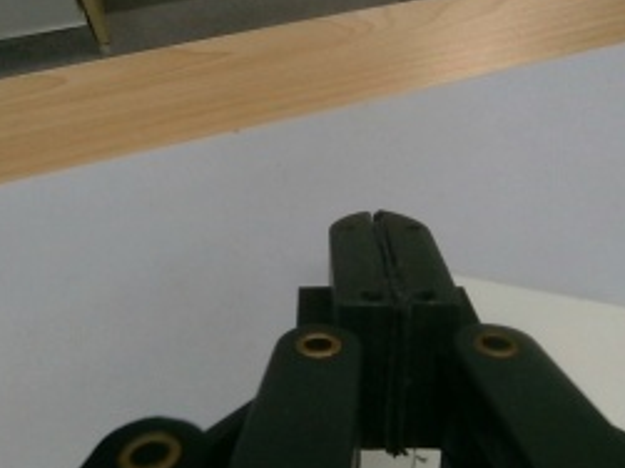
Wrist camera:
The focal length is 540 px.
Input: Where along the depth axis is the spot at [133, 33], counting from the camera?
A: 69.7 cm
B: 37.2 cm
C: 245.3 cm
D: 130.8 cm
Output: D
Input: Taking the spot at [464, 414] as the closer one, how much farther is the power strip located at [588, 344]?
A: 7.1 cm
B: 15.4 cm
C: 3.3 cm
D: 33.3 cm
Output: A
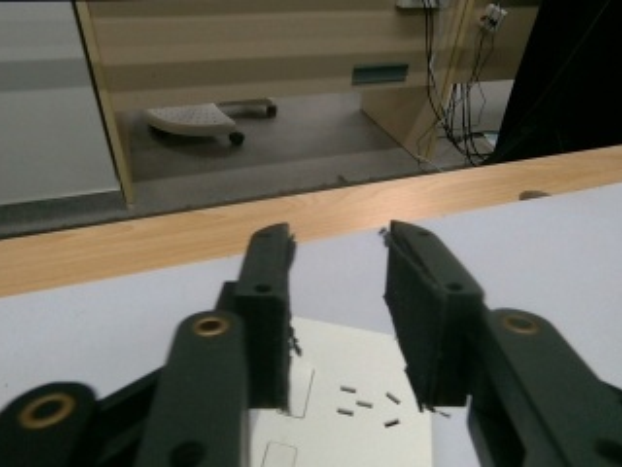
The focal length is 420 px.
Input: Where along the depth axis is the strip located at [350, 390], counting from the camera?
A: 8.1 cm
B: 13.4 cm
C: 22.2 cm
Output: C
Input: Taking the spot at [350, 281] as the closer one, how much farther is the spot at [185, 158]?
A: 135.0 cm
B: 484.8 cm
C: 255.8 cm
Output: A
